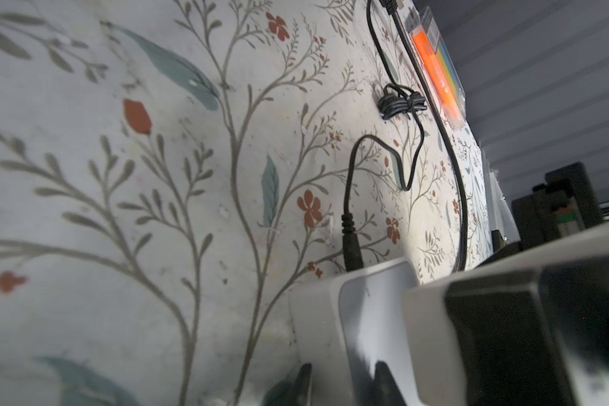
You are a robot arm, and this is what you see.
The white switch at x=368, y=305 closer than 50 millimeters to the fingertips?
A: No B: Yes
B
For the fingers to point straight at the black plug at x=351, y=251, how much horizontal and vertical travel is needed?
right 6 millimeters; up 18 millimeters
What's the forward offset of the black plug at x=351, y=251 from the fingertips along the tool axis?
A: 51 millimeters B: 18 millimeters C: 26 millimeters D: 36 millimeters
A
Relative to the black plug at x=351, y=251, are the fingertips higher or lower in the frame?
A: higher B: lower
B
